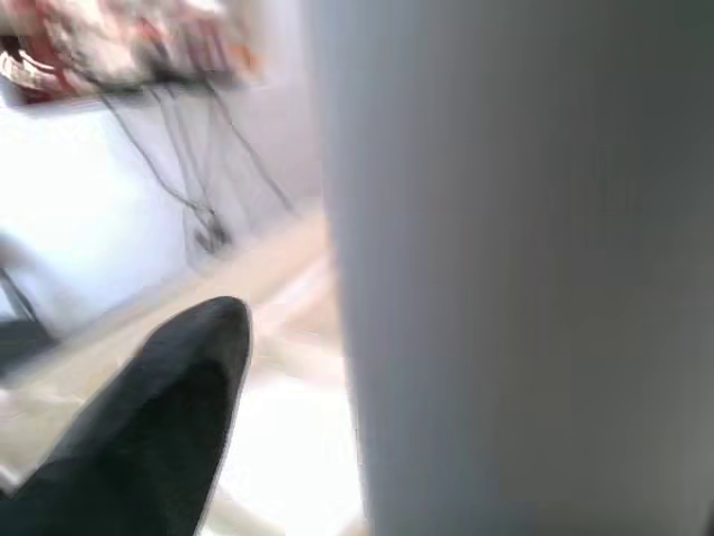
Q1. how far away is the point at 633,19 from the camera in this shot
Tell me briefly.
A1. 3.3cm, roughly.

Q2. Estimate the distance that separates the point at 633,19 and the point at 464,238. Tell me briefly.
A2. It's about 2.1cm.

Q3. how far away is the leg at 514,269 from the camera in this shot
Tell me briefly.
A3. I'd say 4.4cm.

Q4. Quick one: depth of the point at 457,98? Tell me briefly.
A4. Approximately 3.9cm.

